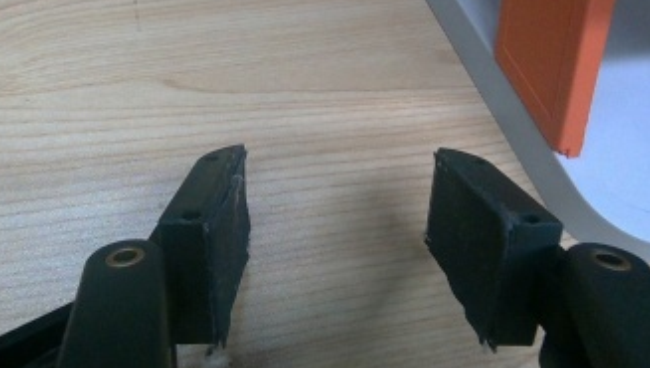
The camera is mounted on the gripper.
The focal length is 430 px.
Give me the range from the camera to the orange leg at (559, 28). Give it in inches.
4.5
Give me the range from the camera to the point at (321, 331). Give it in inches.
4.0
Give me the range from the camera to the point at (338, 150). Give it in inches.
4.9
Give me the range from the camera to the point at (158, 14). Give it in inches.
5.5
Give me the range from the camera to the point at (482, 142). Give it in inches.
5.3
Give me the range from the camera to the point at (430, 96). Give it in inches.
5.5
